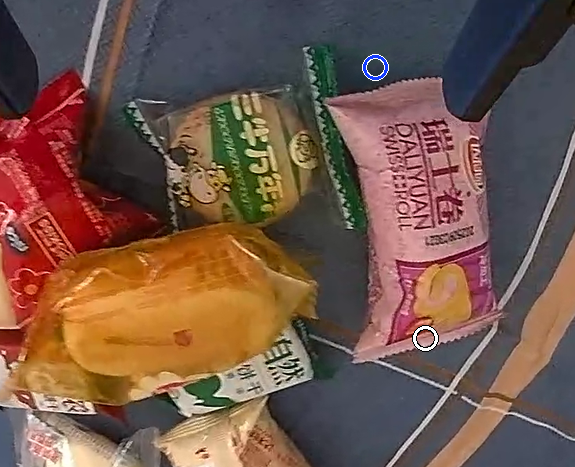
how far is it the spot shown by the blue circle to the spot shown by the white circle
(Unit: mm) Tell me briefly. Estimated: 102 mm.
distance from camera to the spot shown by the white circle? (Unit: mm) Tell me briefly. The depth is 176 mm.
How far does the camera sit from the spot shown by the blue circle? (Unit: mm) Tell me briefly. 167 mm.
